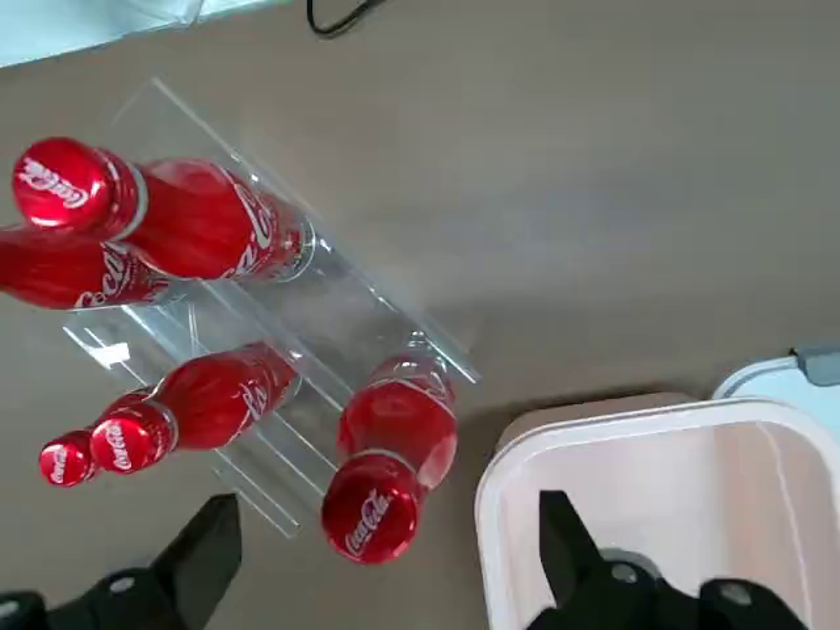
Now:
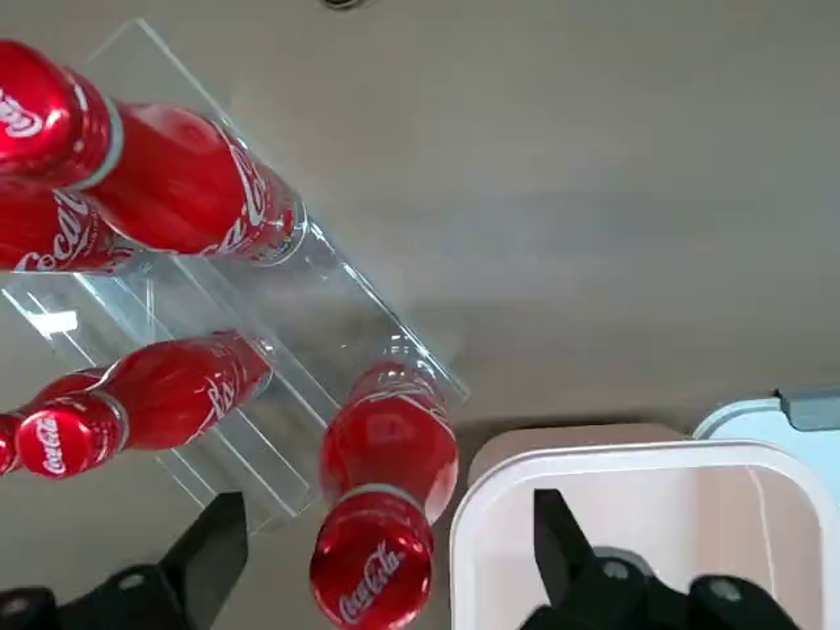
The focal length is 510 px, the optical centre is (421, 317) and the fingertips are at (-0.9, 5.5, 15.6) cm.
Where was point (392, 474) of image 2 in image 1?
[390, 442]
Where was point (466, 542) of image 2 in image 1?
[490, 507]
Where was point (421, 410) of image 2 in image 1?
[418, 391]
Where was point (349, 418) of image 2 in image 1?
[358, 402]
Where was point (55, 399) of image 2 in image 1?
[118, 410]
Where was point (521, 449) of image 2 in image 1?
[540, 424]
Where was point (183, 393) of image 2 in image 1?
[221, 399]
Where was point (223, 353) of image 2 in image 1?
[254, 362]
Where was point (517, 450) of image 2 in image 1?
[536, 426]
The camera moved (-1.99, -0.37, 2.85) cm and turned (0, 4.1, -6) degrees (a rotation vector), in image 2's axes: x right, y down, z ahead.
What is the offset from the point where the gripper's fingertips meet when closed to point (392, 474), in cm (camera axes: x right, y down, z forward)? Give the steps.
In image 1: (390, 442)
Lens distortion: small
Without the rotation = (390, 442) rotated by (0, -4.1, 6) degrees = (340, 437)
Shift in x = 340 - 392 = -52 px
Pixels from centre = 340 - 421 = -81 px
Depth = (focal length · move right - pixels from centre · move ahead) / shift = (510 · (-1.99) - (-81) · 2.85) / (-52) = (-1014.9 - (-230.85)) / (-52) = -784.05 / (-52) = 15.1 cm
Right of the camera = (x - centre x) · depth / focal length = (392 - 421) · 15.1 / 510 = -0.9 cm
Down from the camera = (y - centre y) · depth / focal length = (474 - 317) · 15.1 / 510 = 4.6 cm
Offset = (right, down, depth) - fingertips = (-0.9, 4.6, 15.1) - (-0.9, 5.5, 15.6) = (0.0, -0.9, -0.5) cm
Is that point where the fingertips would close? yes
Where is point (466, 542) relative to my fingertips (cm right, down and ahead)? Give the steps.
In image 1: (490, 507)
Lens distortion: small
Without the rotation = (490, 507) rotated by (0, -4.1, 6) degrees = (433, 510)
Shift in x = 433 - 466 = -33 px
Pixels from centre = 433 - 421 = 12 px
Depth = (focal length · move right - pixels from centre · move ahead) / shift = (510 · (-1.99) - 12 · 2.85) / (-33) = (-1014.9 - 34.2) / (-33) = -1049.1 / (-33) = 31.8 cm
Right of the camera = (x - centre x) · depth / focal length = (466 - 421) · 31.8 / 510 = 2.8 cm
Down from the camera = (y - centre y) · depth / focal length = (542 - 317) · 31.8 / 510 = 14.0 cm
Offset = (right, down, depth) - fingertips = (2.8, 14.0, 31.8) - (-0.9, 5.5, 15.6) = (3.7, 8.5, 16.2) cm
Is that point where the fingertips would close? no
